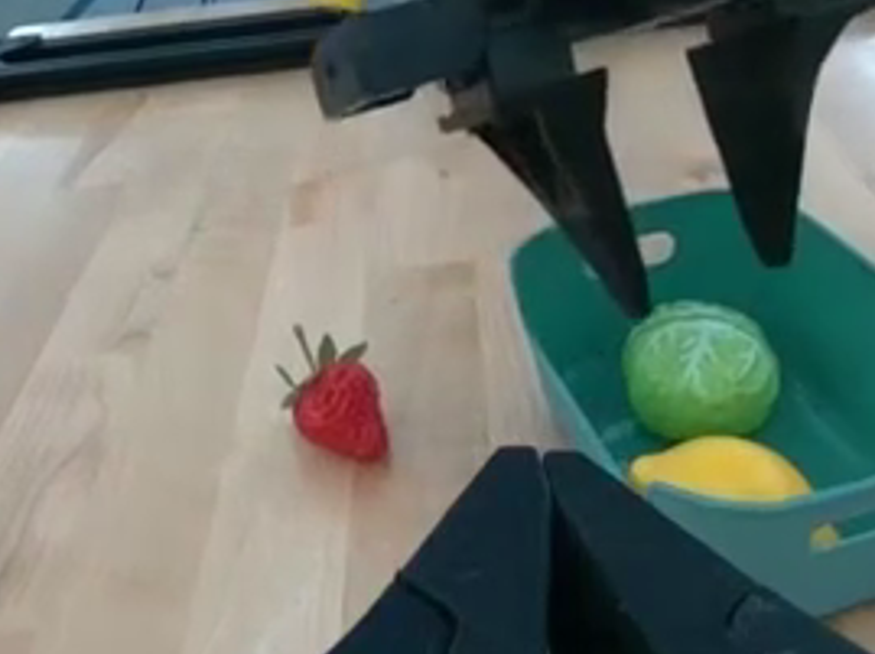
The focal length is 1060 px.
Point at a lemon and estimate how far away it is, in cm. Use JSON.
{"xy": [730, 470], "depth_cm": 28.6}
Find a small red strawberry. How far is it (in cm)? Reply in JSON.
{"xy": [333, 398], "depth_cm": 36.4}
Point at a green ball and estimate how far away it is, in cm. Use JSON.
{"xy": [694, 359], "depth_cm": 32.9}
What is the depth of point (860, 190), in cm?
49.3
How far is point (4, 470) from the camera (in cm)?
38.7
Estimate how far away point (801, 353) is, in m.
0.369
